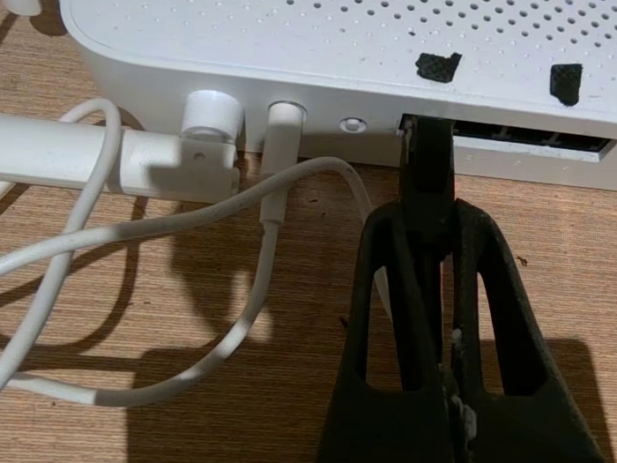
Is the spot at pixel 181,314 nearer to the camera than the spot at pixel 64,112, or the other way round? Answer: the spot at pixel 181,314
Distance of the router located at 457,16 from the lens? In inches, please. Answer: 5.1 inches
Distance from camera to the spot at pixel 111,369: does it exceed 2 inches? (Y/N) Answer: Y
